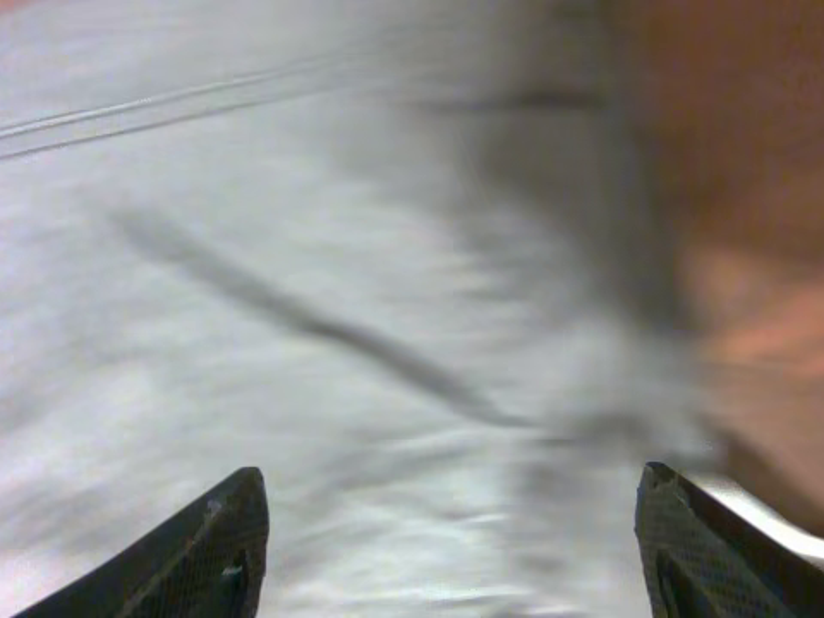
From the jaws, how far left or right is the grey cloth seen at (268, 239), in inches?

left: 2.5 inches

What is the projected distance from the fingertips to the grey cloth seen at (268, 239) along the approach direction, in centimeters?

about 11.8 centimeters

